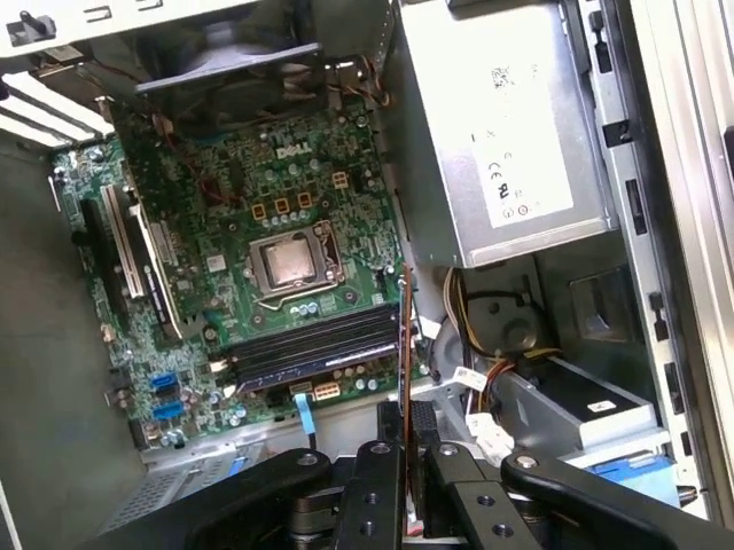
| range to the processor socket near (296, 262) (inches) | 13.9 |
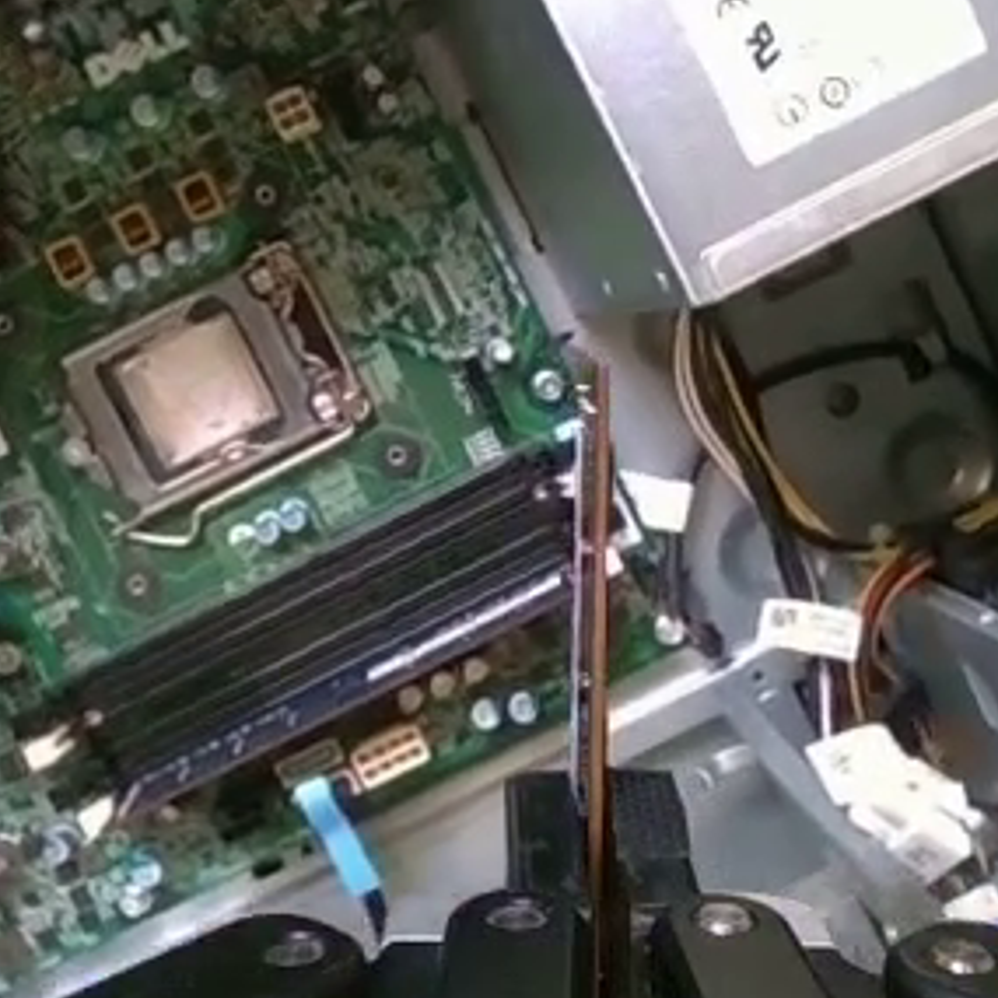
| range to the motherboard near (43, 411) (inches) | 14.0 |
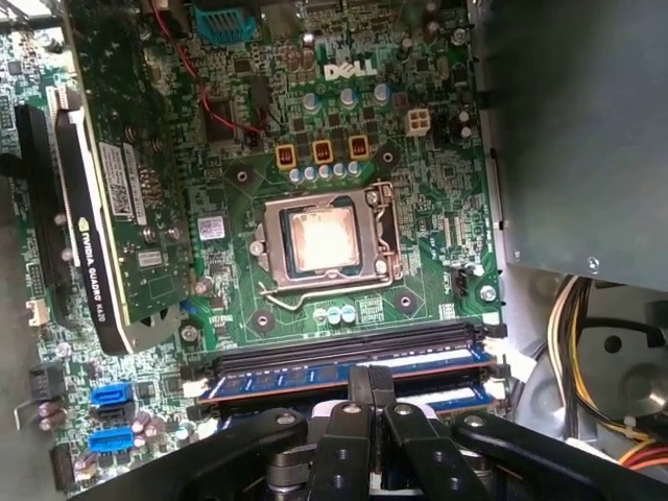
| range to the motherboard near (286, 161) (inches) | 8.1 |
